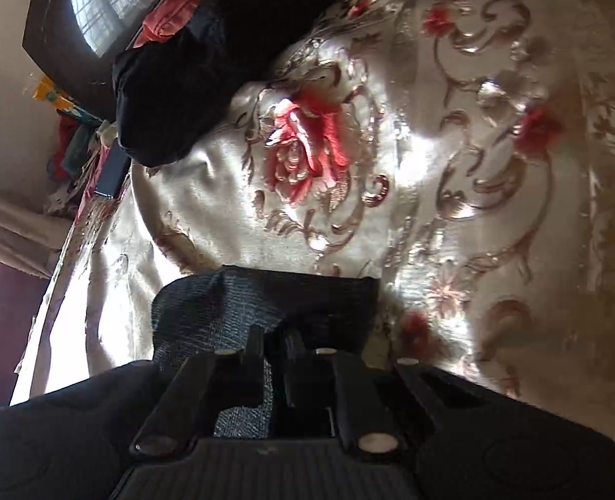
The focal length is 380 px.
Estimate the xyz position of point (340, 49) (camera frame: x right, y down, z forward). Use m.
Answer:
(0.026, -0.142, 0.242)

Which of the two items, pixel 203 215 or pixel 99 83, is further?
pixel 99 83

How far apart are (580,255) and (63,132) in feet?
6.491

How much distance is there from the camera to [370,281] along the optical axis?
7.27 inches

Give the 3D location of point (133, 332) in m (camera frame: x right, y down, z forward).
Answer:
(-0.169, 0.082, 0.334)

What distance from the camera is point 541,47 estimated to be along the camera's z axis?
132mm

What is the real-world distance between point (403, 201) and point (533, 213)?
0.249 feet

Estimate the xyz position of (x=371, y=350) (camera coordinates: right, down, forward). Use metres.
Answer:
(0.031, 0.047, 0.172)

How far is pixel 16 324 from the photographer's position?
1555 millimetres

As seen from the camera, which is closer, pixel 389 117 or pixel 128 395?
pixel 128 395

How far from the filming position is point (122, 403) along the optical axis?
0.216 ft

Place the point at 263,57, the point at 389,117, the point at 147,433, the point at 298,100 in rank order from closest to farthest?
the point at 147,433 → the point at 389,117 → the point at 298,100 → the point at 263,57

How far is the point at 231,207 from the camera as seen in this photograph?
12.36 inches

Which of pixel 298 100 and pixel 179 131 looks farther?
pixel 179 131

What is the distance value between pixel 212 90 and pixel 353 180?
205mm

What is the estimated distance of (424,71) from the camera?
0.185 m

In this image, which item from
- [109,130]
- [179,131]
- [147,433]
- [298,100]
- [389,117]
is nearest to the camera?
[147,433]

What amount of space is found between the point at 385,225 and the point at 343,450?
0.495ft

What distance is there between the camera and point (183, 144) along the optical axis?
39.4 cm

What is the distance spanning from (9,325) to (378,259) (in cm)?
214.7

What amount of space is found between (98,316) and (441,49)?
1.446ft

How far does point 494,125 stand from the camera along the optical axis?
0.477ft

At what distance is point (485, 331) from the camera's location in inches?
4.96
